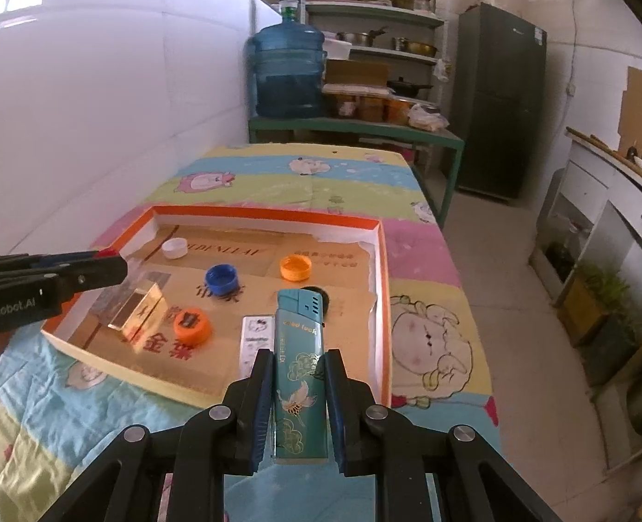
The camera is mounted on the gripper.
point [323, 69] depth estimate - 92.1 cm
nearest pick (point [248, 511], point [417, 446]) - point [417, 446]
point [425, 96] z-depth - 184.5 cm
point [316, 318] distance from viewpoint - 13.3 cm
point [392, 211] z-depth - 41.3 cm
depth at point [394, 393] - 18.8 cm
